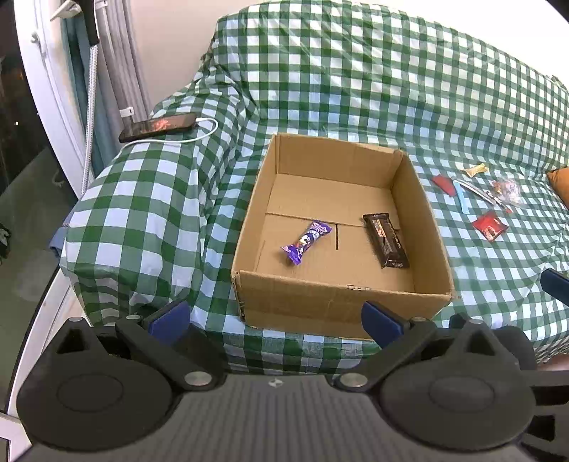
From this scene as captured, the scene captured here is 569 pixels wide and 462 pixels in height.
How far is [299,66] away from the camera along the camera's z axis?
0.65 metres

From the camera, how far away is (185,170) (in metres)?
0.43

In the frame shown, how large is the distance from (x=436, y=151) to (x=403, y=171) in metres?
0.36

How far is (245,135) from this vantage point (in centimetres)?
70.9

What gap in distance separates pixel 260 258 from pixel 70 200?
1088 mm

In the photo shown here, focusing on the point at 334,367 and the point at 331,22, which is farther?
the point at 331,22

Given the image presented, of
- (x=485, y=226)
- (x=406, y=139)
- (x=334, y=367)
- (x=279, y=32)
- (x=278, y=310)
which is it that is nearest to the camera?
(x=278, y=310)

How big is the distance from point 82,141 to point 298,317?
1097mm

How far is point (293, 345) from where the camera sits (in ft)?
1.22

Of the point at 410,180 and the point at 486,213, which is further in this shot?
the point at 486,213

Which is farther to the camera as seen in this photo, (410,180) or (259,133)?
(259,133)

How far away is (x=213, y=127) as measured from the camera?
0.54 meters

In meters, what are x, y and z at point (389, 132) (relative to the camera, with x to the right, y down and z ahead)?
(0.348, -0.328, 0.725)

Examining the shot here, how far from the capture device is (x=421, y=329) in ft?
0.28

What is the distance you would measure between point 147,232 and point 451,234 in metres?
0.60

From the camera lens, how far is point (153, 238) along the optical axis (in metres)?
0.33

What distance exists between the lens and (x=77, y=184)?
904 millimetres

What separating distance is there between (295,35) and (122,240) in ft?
2.29

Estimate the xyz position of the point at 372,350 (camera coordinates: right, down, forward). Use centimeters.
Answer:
(14.6, 17.2, 35.9)

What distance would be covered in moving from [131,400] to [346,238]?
0.45 metres

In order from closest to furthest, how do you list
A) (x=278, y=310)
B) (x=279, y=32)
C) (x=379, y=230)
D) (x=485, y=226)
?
(x=278, y=310)
(x=379, y=230)
(x=485, y=226)
(x=279, y=32)

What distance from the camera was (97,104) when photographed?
25.09 inches

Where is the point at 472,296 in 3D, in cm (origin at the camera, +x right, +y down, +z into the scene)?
(37.5, 11.4, 39.7)
